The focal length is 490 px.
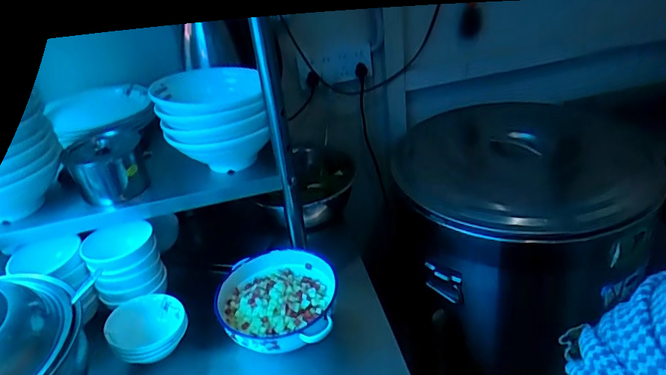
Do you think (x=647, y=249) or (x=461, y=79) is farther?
(x=461, y=79)

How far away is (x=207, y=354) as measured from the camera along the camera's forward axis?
0.853 meters

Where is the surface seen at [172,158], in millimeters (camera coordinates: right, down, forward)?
(-303, -54, 923)

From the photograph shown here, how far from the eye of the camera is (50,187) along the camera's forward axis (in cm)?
82.7

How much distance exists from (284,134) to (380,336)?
13.70 inches

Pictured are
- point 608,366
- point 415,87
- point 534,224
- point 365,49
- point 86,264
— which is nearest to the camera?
point 608,366

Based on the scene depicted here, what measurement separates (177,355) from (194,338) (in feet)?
0.128

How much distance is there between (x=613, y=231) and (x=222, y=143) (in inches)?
26.76

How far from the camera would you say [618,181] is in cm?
94.4

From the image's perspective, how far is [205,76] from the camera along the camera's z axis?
82.4 centimetres

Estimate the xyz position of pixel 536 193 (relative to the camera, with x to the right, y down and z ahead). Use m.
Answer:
(0.420, 0.012, 1.012)

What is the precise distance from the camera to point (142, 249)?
800 mm

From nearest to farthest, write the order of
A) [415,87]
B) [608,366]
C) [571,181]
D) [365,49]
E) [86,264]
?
[608,366] → [86,264] → [571,181] → [365,49] → [415,87]

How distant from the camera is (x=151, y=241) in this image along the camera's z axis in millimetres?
824

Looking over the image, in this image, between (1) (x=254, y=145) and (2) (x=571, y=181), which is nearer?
(1) (x=254, y=145)

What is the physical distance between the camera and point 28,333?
0.620 m

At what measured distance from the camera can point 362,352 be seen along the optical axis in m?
0.743

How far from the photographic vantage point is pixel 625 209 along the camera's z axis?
2.818 feet

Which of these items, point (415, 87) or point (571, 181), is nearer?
point (571, 181)

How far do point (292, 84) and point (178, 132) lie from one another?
0.503m

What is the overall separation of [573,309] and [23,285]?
92.2 centimetres

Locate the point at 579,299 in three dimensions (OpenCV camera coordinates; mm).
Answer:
(462, 211, 918)

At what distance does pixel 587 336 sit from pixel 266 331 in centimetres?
50.6
